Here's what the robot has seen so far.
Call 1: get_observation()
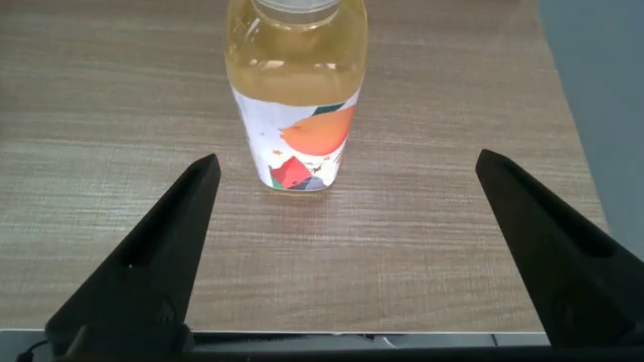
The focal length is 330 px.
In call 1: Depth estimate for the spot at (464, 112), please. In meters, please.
0.301 m
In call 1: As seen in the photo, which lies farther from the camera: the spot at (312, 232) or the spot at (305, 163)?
The spot at (312, 232)
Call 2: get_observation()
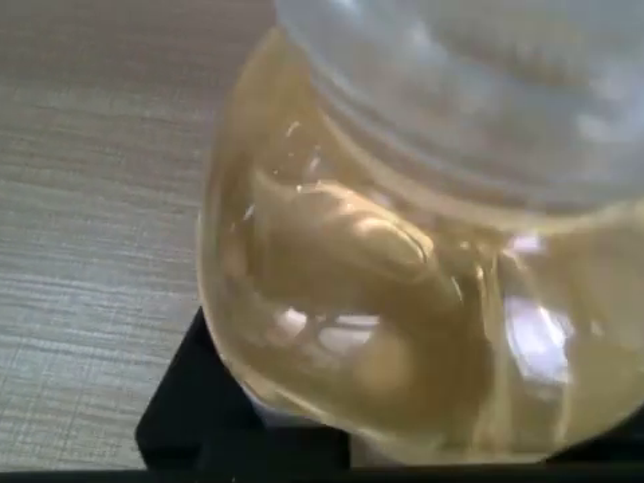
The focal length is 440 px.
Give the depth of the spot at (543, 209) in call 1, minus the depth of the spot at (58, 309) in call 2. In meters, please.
-0.103 m
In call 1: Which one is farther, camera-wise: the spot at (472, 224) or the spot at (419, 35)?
The spot at (419, 35)
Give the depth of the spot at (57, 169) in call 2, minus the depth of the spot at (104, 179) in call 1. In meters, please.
-0.034 m
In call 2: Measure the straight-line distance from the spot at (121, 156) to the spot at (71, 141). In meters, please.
0.028 m
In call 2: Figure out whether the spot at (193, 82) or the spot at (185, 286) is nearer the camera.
The spot at (185, 286)
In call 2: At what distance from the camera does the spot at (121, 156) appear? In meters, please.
0.227 m
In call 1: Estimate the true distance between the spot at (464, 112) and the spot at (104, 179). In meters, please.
0.311 m
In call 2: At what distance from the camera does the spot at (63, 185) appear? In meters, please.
0.218 m
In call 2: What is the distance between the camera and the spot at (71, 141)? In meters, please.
0.229 m
